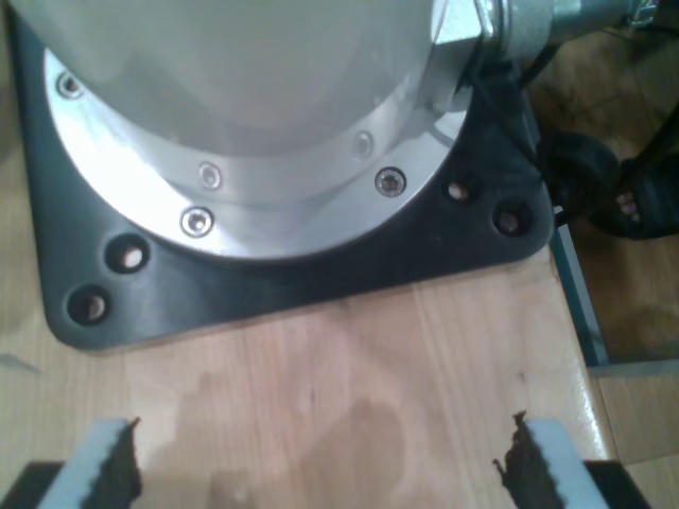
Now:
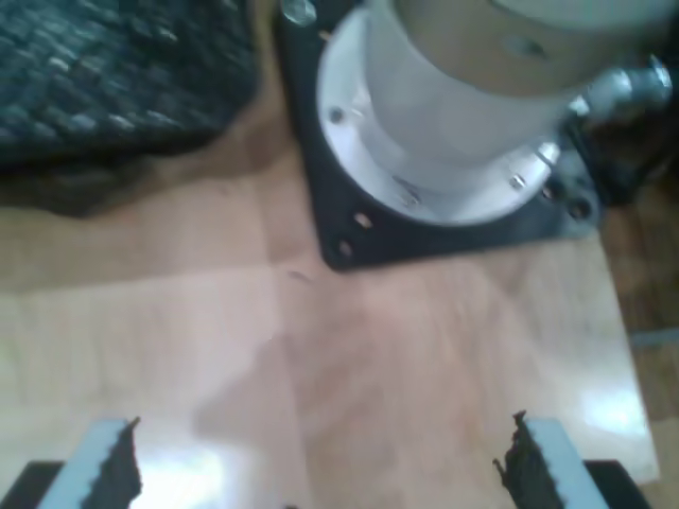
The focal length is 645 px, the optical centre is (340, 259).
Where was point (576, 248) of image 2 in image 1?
[508, 285]
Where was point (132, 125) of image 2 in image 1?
out of view
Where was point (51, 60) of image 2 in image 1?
out of view
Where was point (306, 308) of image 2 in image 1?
[25, 416]
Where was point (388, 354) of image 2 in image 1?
[172, 493]
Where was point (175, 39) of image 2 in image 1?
out of view
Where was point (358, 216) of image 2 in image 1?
[113, 252]
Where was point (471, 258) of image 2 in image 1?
[322, 312]
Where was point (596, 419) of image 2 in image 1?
out of view
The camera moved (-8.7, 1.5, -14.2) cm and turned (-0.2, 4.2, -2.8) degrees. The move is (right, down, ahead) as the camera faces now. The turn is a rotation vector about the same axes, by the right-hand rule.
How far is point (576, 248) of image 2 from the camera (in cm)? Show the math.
In image 1: (508, 285)
Lens distortion: small
Without the rotation = (508, 285) rotated by (0.2, -4.2, 2.8) degrees = (457, 289)
Disparity in x = 457 − 576 = -119 px
Pixels from centre = 457 − 340 = 117 px
Depth = (focal length × move right − pixels from centre × move ahead) / disparity = (645 × (-8.7) − 117 × (-14.2)) / (-119) = (-5611.5 − (-1661.4)) / (-119) = -3950.1 / (-119) = 33.2 cm
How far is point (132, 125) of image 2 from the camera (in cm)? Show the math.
In image 1: out of view, so can't triangulate
Estimated depth ≈ 22.6 cm
